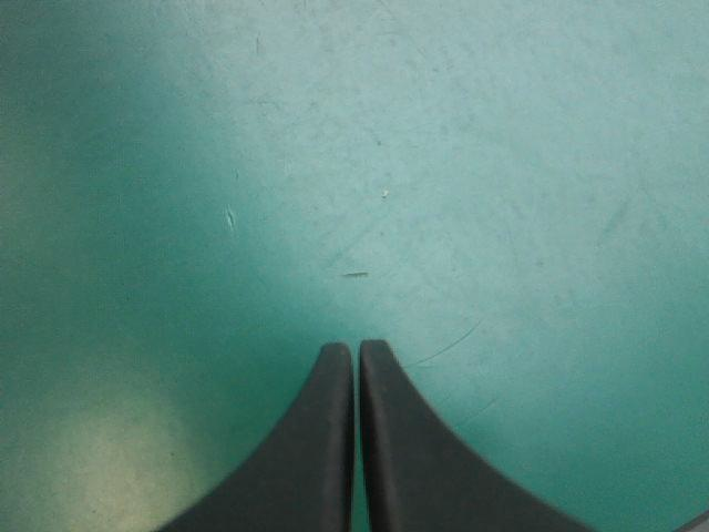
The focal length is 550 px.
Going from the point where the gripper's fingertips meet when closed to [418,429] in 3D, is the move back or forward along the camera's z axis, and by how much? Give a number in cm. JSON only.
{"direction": "back", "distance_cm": 3.9}

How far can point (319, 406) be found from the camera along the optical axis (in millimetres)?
89

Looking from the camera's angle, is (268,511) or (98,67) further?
(98,67)

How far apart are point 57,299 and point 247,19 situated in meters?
0.128

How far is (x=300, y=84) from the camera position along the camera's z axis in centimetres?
21.3

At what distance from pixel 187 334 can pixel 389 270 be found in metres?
0.076

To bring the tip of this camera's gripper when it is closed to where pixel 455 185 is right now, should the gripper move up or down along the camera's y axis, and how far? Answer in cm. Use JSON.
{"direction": "up", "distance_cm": 5.2}

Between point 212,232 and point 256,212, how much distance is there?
18mm

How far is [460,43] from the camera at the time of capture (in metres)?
0.218

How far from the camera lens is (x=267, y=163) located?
0.681 feet

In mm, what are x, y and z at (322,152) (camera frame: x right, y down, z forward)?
(-10, -33, 209)

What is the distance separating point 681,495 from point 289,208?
16.9cm

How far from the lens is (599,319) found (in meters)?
0.199

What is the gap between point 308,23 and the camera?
0.218 metres

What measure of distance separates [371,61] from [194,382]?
0.452ft

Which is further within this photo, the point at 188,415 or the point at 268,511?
the point at 188,415

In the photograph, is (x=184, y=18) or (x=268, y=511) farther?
(x=184, y=18)

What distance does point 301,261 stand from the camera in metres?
0.201

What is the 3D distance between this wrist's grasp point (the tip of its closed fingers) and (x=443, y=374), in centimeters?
8.3

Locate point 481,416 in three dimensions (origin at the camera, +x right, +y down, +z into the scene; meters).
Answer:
(0.046, 0.062, 0.192)

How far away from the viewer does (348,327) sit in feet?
0.646

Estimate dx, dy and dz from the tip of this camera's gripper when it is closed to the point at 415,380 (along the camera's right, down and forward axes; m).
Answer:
(0.022, 0.019, 0.074)

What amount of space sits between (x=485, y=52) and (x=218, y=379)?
16.0cm

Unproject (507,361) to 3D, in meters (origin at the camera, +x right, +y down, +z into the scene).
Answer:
(0.056, 0.044, 0.196)

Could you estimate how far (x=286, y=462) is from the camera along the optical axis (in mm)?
73
